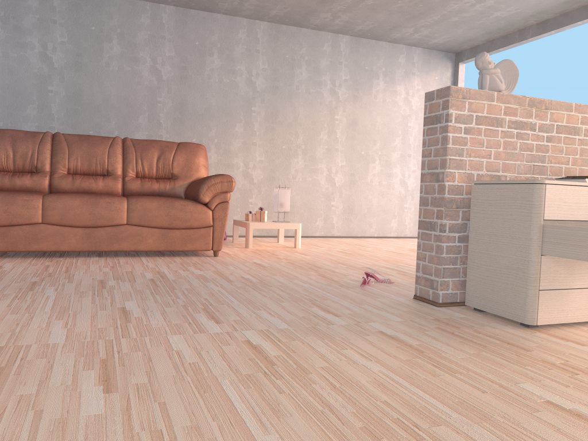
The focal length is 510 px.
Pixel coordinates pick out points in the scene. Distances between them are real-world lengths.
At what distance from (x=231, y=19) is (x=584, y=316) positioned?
4788mm

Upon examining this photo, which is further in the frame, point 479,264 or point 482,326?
point 479,264

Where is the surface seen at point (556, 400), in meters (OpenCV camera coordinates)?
(0.69, 0.47, 1.34)

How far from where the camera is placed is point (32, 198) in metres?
3.50

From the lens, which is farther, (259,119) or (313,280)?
(259,119)

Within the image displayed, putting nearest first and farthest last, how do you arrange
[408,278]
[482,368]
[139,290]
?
1. [482,368]
2. [139,290]
3. [408,278]

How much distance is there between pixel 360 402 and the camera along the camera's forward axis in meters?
1.28

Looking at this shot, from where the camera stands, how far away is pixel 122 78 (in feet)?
17.4

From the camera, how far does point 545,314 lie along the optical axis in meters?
2.09

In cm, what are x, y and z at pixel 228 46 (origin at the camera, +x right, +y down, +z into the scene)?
(-73, -194, 567)

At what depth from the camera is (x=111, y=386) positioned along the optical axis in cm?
132

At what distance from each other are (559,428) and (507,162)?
1.65 meters

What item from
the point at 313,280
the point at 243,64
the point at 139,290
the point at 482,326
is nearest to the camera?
the point at 482,326

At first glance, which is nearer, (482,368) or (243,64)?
(482,368)

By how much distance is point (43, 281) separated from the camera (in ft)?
8.94

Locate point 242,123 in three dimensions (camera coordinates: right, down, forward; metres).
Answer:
(-0.58, -1.11, 5.78)

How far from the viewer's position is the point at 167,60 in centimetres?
544

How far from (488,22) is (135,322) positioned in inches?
205

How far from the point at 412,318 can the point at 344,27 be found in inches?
180

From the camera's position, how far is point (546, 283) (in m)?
2.09

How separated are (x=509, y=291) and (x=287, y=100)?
4.27 meters

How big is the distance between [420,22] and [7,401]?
554cm

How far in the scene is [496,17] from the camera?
212 inches
